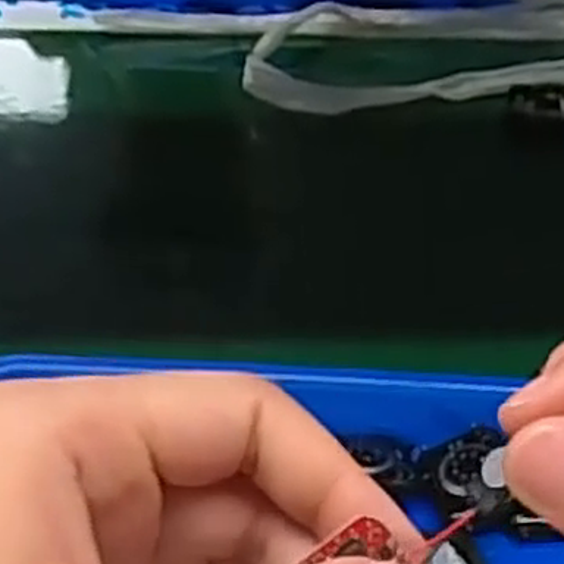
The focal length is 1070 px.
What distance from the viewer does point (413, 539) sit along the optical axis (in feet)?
0.58

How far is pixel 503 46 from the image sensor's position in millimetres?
744

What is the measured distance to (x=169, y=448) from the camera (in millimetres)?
172

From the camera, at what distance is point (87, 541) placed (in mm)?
160

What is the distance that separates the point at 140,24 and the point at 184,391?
0.58m

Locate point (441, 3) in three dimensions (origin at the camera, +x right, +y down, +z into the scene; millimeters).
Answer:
(107, -184, 737)

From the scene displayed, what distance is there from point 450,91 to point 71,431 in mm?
552

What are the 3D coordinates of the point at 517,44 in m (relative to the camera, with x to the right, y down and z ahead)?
(0.160, -0.160, 0.740)

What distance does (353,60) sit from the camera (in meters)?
0.76

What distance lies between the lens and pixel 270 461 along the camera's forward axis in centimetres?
17.9

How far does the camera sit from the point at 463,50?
0.75m

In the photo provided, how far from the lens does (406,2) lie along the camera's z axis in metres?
0.74

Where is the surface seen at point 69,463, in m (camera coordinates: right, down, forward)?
(-0.032, 0.027, 0.161)

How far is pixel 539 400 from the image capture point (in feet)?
0.54
